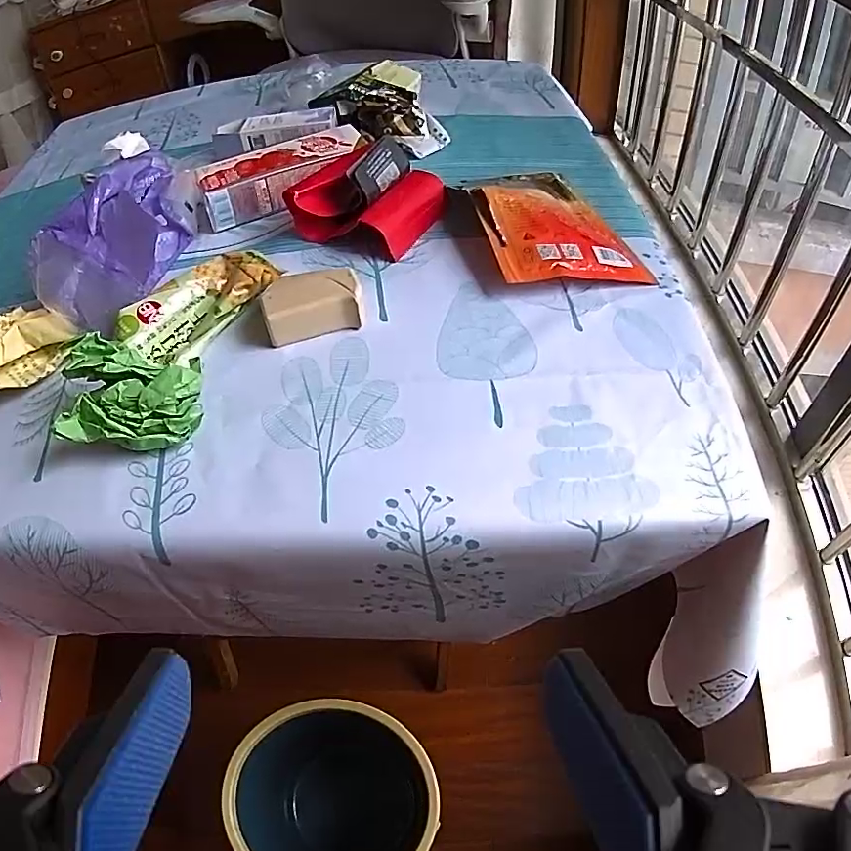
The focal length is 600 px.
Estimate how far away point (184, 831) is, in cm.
79.1
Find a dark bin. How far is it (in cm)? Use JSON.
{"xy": [329, 798], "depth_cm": 77.8}
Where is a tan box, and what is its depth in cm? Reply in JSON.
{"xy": [310, 303], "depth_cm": 33.1}
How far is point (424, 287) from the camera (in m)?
0.367
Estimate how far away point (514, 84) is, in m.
0.547
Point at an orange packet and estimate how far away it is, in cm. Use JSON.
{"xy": [559, 233], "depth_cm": 35.2}
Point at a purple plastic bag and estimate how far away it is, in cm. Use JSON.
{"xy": [110, 236], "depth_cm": 32.5}
